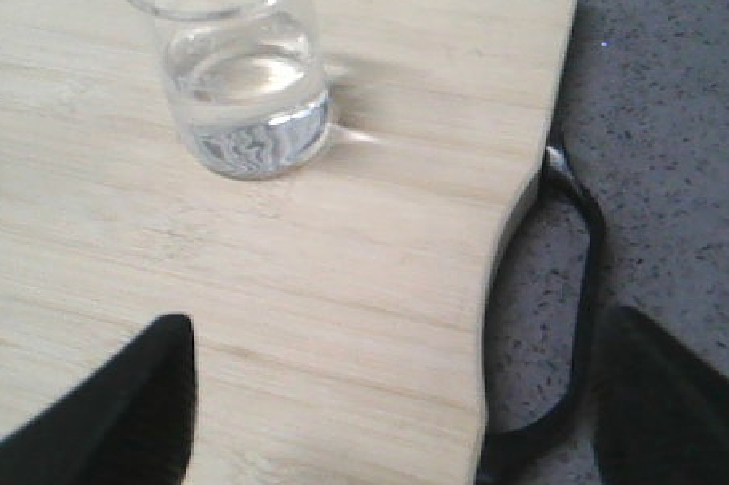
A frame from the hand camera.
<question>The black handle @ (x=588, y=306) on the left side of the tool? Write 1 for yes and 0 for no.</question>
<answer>0</answer>
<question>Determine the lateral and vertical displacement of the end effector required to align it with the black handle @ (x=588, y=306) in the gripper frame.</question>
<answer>Right by 4.6cm, down by 3.4cm.</answer>
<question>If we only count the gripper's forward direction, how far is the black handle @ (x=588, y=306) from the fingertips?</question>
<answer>7.2cm.</answer>
